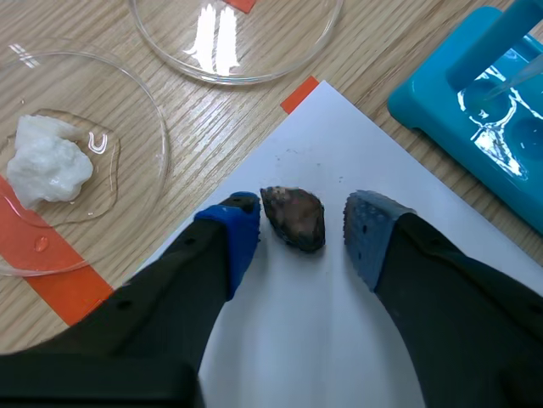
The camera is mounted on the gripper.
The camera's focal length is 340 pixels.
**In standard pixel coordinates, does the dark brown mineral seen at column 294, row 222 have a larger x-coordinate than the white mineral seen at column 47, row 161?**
yes

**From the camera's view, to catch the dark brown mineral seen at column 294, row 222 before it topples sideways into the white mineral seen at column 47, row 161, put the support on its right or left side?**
left

